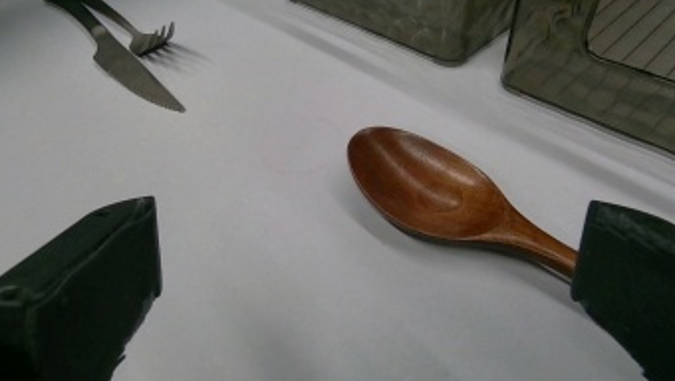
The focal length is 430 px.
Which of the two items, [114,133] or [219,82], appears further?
[219,82]

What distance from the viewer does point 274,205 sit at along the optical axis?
0.180 meters

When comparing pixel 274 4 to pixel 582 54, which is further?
pixel 274 4

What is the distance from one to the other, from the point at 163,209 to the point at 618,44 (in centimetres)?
24.5

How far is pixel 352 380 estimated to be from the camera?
0.131m

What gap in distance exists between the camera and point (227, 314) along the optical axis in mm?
149

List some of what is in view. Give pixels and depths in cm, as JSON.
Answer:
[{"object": "wooden spoon", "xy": [441, 197], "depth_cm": 16.0}]

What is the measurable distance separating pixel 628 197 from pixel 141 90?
24.6cm

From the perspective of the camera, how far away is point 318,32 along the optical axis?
268mm

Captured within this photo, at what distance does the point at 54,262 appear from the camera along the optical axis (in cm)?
6.1

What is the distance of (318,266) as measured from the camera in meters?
0.158

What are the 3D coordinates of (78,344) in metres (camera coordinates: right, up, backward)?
(-0.038, -0.023, -0.062)

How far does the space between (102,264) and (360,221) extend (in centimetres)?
11.3

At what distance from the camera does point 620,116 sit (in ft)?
0.608

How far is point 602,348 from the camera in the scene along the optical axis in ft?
0.427

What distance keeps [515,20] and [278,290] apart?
156mm

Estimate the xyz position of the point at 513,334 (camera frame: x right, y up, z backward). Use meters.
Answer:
(0.054, -0.044, -0.136)
